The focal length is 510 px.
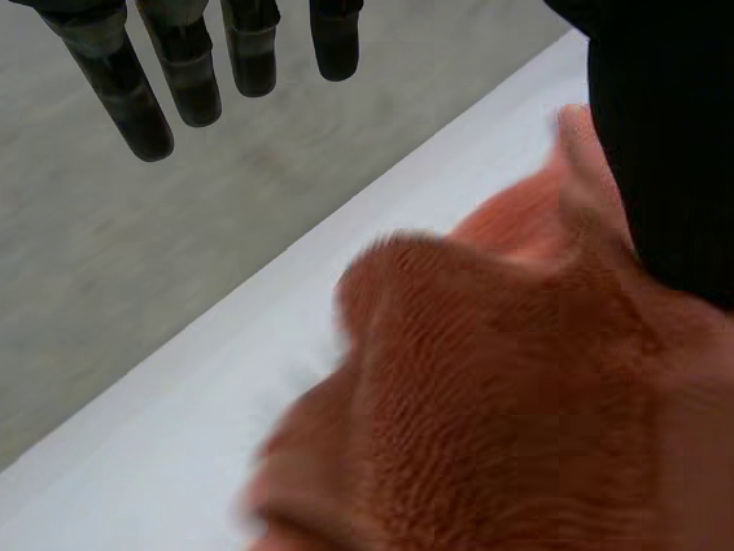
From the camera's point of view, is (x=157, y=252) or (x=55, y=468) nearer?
(x=55, y=468)

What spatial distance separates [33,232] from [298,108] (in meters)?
0.325

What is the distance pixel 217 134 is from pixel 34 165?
0.190m

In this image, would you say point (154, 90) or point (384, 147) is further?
point (384, 147)

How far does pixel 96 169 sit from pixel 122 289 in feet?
0.433

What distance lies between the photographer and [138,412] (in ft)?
1.402

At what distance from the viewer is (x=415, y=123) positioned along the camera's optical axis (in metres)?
0.692

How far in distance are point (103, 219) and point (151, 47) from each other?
194 millimetres

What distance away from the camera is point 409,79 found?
2.239 ft

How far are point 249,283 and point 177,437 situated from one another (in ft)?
0.857

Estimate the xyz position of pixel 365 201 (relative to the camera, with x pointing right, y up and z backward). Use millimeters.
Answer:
(-3, 87, -597)

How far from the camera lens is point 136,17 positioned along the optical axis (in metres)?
0.531

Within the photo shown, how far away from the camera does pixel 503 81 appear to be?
0.747m

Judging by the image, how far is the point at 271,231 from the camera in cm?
61.9

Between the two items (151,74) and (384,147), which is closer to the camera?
(151,74)

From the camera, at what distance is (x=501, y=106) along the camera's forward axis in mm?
606

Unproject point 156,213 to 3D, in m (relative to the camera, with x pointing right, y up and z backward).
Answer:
(-0.235, 0.069, -0.560)

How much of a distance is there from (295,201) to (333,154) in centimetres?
7.9

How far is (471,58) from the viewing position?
2.371ft

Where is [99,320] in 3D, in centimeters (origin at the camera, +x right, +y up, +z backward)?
(-29.1, -4.9, -54.4)

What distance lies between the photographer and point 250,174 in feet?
1.977

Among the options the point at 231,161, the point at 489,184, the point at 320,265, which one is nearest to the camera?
the point at 489,184

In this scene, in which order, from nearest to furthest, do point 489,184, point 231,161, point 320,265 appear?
point 489,184 < point 320,265 < point 231,161
